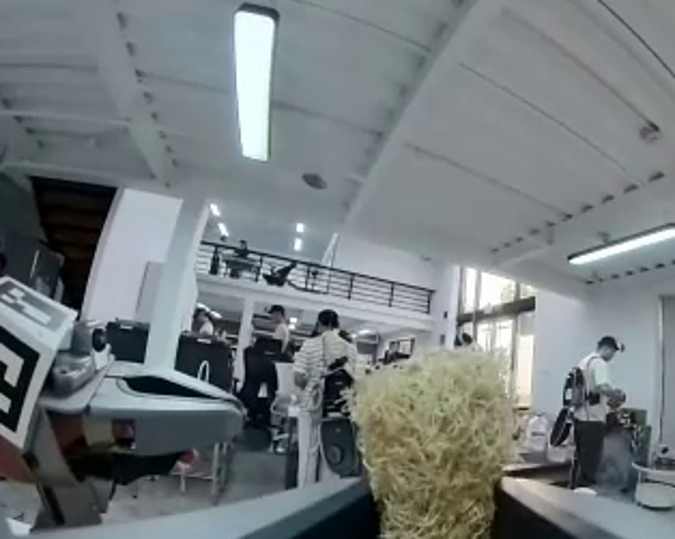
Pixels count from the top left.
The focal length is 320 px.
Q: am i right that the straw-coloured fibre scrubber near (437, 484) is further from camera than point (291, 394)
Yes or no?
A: No
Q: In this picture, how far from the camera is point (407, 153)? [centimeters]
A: 243.7 cm
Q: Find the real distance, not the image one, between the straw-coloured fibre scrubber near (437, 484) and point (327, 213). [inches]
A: 135.5 in
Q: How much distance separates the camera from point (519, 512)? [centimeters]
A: 5.9 cm
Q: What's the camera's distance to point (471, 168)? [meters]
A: 2.389 m
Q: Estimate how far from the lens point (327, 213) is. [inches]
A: 136.0 in
